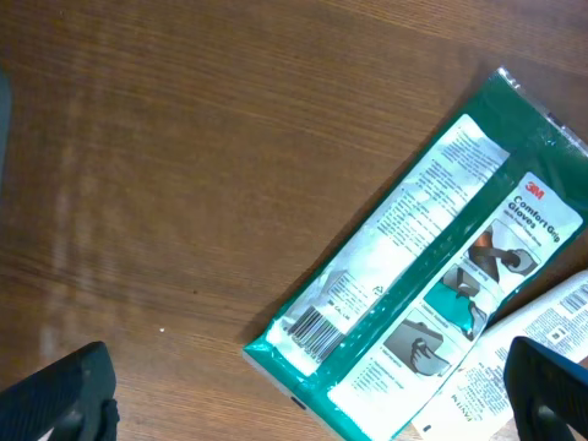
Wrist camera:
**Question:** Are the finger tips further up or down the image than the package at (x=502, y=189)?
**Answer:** Down.

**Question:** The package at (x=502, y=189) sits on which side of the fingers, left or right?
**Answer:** Right.

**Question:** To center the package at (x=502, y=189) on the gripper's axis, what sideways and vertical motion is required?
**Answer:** 0.153 metres to the right and 0.045 metres down.

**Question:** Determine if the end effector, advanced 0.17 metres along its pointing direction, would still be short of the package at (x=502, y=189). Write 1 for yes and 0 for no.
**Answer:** 1

